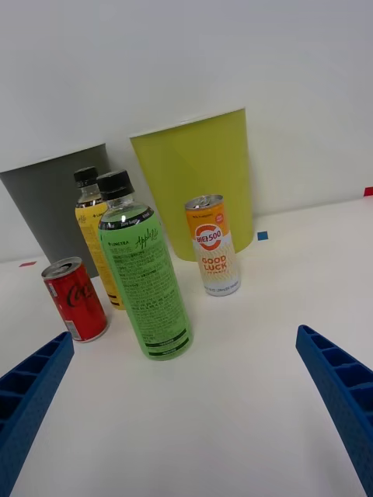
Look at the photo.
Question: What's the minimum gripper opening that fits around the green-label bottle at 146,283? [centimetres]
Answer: Somewhere near 5.9 centimetres.

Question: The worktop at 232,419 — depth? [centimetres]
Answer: Roughly 26.0 centimetres.

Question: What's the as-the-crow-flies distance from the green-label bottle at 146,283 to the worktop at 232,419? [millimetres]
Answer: Estimated: 143 millimetres.

